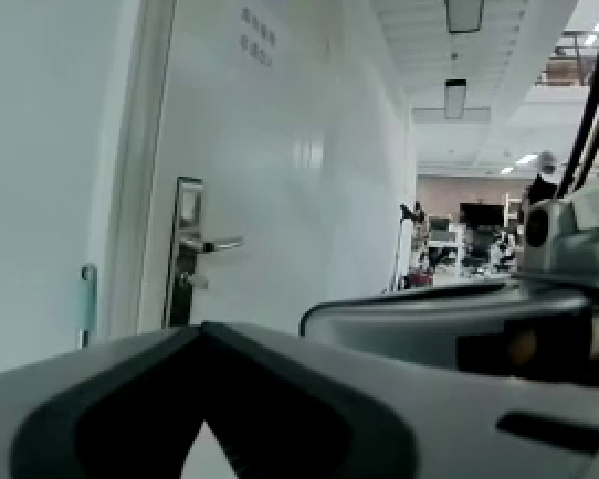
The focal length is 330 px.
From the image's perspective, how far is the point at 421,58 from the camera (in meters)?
3.02

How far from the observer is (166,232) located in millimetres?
590

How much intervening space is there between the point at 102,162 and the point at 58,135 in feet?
0.27

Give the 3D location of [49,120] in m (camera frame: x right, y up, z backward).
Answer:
(-0.324, 0.147, -0.335)

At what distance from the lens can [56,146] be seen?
1.164 ft

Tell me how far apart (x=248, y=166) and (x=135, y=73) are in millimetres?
418

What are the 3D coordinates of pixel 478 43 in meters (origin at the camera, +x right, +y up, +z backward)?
(1.674, 1.600, -2.587)

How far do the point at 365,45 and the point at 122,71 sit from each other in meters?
1.93

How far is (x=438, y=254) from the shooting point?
263.86 inches

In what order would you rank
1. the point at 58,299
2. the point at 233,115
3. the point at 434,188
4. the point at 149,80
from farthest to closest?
the point at 434,188, the point at 233,115, the point at 149,80, the point at 58,299

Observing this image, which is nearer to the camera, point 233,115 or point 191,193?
point 191,193

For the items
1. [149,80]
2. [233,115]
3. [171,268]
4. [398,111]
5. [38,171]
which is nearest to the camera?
[38,171]

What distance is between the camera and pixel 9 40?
0.829 feet

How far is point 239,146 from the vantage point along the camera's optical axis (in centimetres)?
76.5

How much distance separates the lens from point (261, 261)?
954 mm

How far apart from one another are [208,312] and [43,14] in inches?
26.57

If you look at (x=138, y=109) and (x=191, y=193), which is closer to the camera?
(x=138, y=109)

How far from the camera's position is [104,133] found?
0.42 m

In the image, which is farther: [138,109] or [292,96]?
[292,96]

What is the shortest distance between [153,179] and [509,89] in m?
4.36

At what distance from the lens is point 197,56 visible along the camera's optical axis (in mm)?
572

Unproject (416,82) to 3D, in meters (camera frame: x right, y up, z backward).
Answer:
(1.423, 1.717, -3.617)

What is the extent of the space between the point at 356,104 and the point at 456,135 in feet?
14.25
